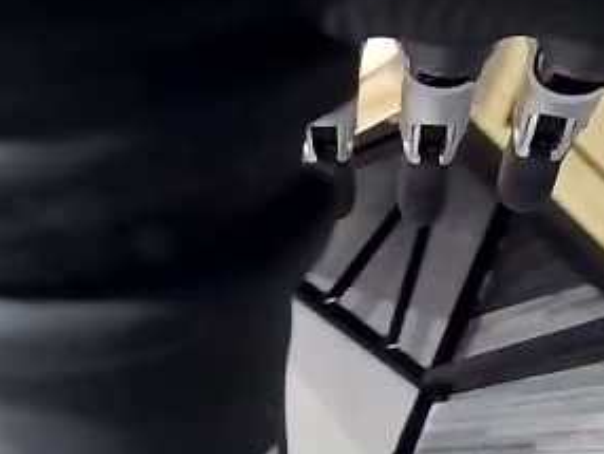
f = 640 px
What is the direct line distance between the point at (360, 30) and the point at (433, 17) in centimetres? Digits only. 1.4
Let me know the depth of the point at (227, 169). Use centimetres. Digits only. 5.3
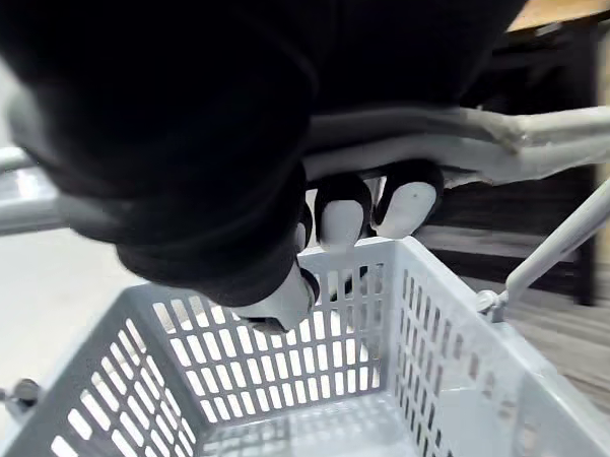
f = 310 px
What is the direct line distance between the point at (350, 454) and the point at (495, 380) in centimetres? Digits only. 21.6
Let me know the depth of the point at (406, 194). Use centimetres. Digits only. 10.5
